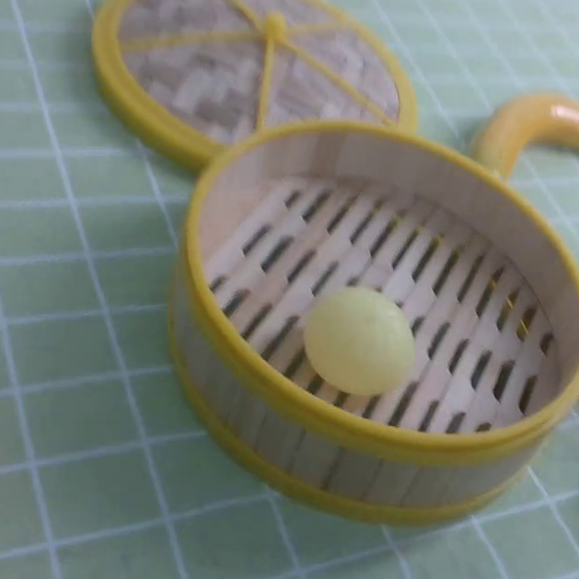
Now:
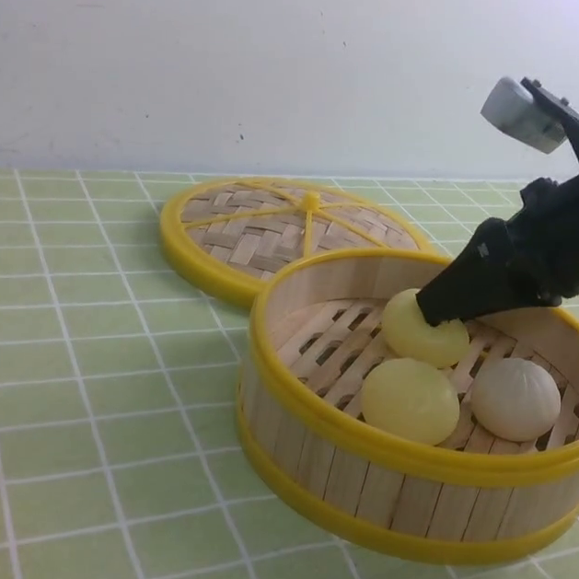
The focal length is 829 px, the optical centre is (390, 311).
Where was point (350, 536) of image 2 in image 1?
[281, 488]
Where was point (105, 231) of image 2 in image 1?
[27, 41]
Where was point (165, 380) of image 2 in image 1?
[88, 270]
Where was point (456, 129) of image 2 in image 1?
out of view
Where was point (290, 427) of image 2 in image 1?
[224, 374]
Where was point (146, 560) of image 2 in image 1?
[54, 514]
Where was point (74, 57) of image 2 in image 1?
out of view
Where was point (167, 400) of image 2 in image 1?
[91, 298]
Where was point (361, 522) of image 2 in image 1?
[294, 478]
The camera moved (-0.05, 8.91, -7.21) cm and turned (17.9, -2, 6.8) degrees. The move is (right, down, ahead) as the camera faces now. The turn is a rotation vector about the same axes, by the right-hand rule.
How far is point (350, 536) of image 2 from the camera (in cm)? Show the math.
Same point in image 1: (281, 488)
Lens distortion: small
Corrected for the turn = (281, 488) rotated by (-17.9, 2, -6.8) degrees = (339, 799)
Parallax in y = 799 - 536 = 263 px
Pixels from centre = 799 - 311 = 488 px
Depth = (focal length × move down - pixels from centre × move ahead) / parallax = (829 × 8.91 - 488 × (-7.21)) / 263 = (7386.39 - (-3518.48)) / 263 = 10904.87 / 263 = 41.5 cm
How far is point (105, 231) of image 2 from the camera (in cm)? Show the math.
Same point in image 1: (27, 41)
Lens distortion: small
Corrected for the turn = (27, 41) rotated by (-17.9, 2, -6.8) degrees = (63, 350)
Parallax in y = 350 - 231 = 119 px
Pixels from centre = 350 - 311 = 39 px
Depth = (focal length × move down - pixels from centre × move ahead) / parallax = (829 × 8.91 - 39 × (-7.21)) / 119 = (7386.39 - (-281.19)) / 119 = 7667.58 / 119 = 64.4 cm
